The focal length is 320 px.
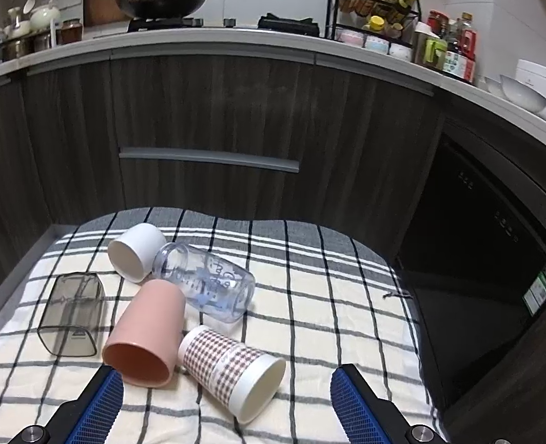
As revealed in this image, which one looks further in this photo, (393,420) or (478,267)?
(478,267)

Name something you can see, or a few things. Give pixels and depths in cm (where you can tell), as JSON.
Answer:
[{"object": "smoky square cup", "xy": [73, 315], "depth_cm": 29.2}, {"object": "checked paper cup", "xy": [230, 369], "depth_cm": 25.6}, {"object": "clear bottle", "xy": [207, 289]}, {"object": "black appliance", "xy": [494, 246], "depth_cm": 55.8}, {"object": "pink cup", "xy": [145, 335], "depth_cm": 26.2}, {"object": "white cup", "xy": [135, 251], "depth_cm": 37.6}]

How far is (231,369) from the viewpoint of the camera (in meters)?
0.26

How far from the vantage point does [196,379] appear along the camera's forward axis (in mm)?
298

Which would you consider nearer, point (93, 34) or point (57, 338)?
point (57, 338)

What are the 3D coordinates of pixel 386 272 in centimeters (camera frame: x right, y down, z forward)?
(19.3, 7.8, 50.5)

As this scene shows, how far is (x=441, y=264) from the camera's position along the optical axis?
77.9 cm

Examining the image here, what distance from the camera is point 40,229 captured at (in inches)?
41.42

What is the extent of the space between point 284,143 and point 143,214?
0.53m

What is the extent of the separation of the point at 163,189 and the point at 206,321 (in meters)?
0.77

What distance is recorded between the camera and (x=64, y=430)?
0.187 feet

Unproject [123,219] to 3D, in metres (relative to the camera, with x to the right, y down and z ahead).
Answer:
(-0.270, -0.012, 0.534)

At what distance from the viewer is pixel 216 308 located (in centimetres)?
35.8

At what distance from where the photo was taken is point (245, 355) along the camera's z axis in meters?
0.27

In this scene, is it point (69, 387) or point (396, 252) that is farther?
point (396, 252)

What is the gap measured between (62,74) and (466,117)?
3.940ft

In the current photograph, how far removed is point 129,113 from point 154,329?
841 mm

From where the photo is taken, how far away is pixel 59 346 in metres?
0.28
